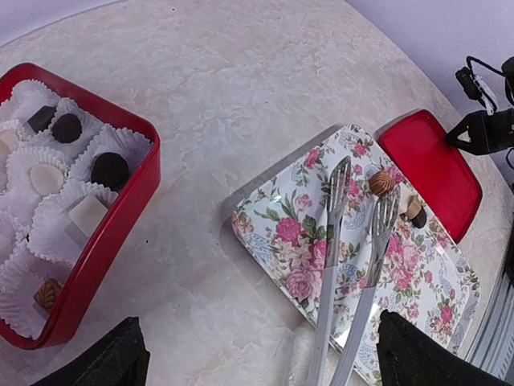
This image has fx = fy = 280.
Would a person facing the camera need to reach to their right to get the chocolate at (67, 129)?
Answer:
yes
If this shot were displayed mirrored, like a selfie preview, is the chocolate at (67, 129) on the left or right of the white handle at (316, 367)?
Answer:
right
